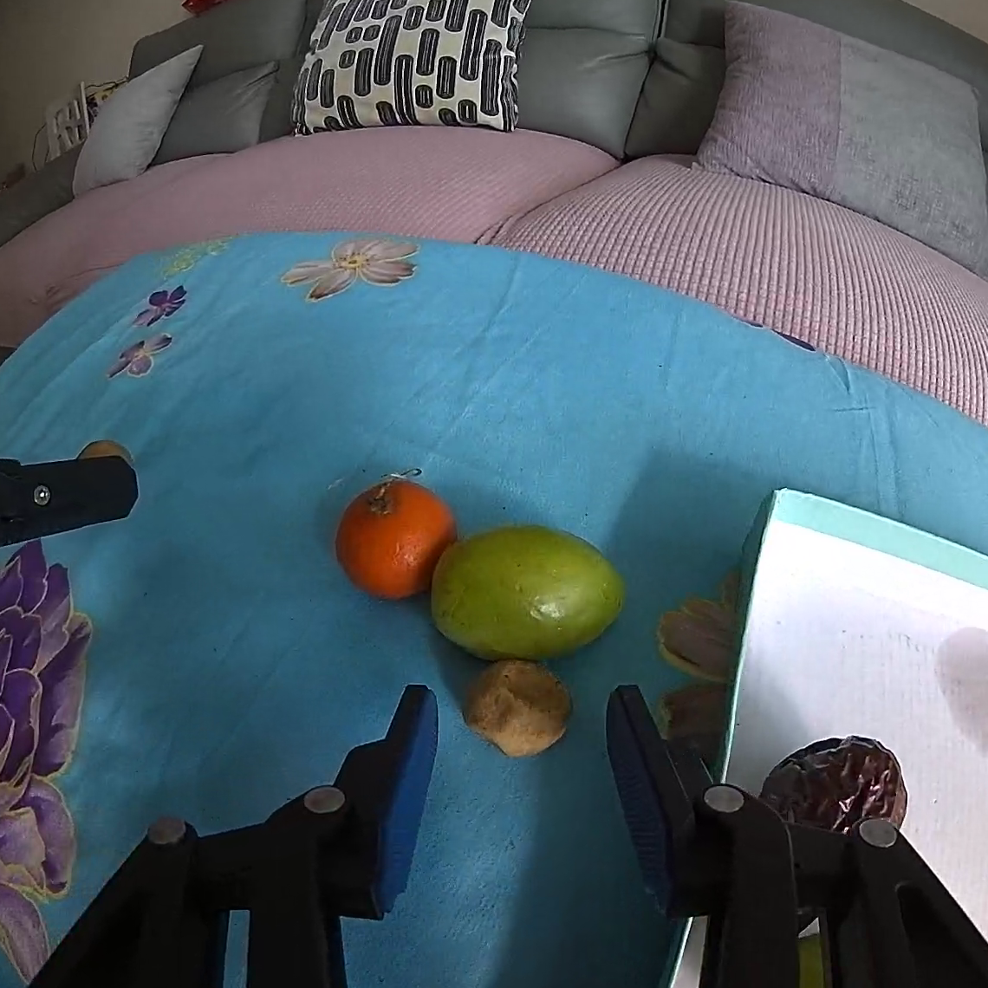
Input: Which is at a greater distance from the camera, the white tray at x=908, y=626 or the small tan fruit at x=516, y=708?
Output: white tray
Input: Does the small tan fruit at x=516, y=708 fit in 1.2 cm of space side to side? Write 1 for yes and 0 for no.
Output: 0
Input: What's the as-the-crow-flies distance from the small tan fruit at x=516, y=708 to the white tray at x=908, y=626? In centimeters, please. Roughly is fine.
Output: 14
